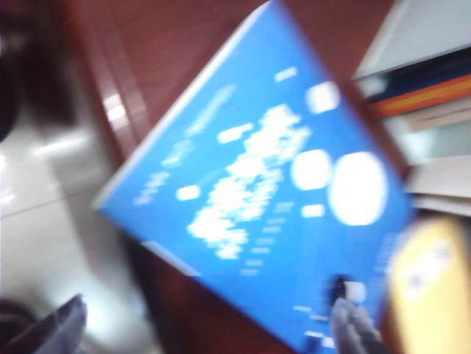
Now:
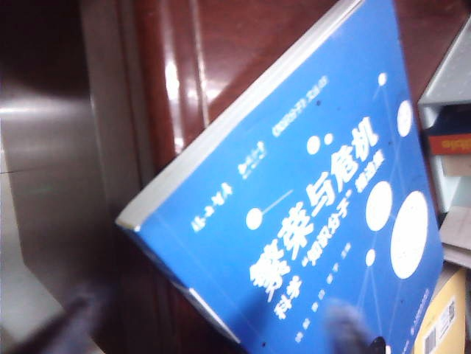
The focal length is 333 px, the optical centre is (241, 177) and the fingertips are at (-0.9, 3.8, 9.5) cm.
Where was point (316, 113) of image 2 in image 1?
[227, 112]
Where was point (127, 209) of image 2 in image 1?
[95, 197]
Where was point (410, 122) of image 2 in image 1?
[336, 97]
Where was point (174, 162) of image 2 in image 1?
[125, 165]
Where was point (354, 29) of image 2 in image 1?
[249, 45]
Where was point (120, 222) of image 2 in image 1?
[91, 206]
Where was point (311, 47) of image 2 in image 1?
[213, 68]
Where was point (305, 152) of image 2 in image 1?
[222, 142]
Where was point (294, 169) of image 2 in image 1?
[214, 155]
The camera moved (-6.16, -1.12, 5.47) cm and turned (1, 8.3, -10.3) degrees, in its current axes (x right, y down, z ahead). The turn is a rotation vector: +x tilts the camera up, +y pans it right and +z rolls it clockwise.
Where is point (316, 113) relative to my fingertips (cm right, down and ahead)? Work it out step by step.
Same point in image 1: (227, 112)
Lens distortion: small
Without the rotation = (227, 112) rotated by (-1, -8.3, 10.3) degrees = (190, 111)
Shift in x = 190 - 316 = -126 px
Pixels from centre = 190 - 241 = -51 px
Depth = (focal length · move right - pixels from centre · move ahead) / shift = (333 · (-6.16) - (-51) · 5.47) / (-126) = (-2051.28 - (-278.97)) / (-126) = -1772.31 / (-126) = 14.1 cm
Right of the camera = (x - centre x) · depth / focal length = (316 - 241) · 14.1 / 333 = 3.2 cm
Down from the camera = (y - centre y) · depth / focal length = (113 - 177) · 14.1 / 333 = -2.7 cm
From the fingertips = (right, down, depth) - fingertips = (3.2, -2.7, 14.1) - (-0.9, 3.8, 9.5) = (4.1, -6.5, 4.6) cm
If I closed now, would that point be between the fingertips? no
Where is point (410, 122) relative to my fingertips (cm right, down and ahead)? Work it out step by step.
Same point in image 1: (336, 97)
Lens distortion: small
Without the rotation = (336, 97) rotated by (-1, -8.3, 10.3) degrees = (297, 119)
Shift in x = 297 - 410 = -113 px
Pixels from centre = 297 - 241 = 56 px
Depth = (focal length · move right - pixels from centre · move ahead) / shift = (333 · (-6.16) - 56 · 5.47) / (-113) = (-2051.28 - 306.32) / (-113) = -2357.6 / (-113) = 20.9 cm
Right of the camera = (x - centre x) · depth / focal length = (410 - 241) · 20.9 / 333 = 10.6 cm
Down from the camera = (y - centre y) · depth / focal length = (122 - 177) · 20.9 / 333 = -3.5 cm
From the fingertips = (right, down, depth) - fingertips = (10.6, -3.5, 20.9) - (-0.9, 3.8, 9.5) = (11.5, -7.3, 11.4) cm
If I closed now, would that point be between the fingertips? no
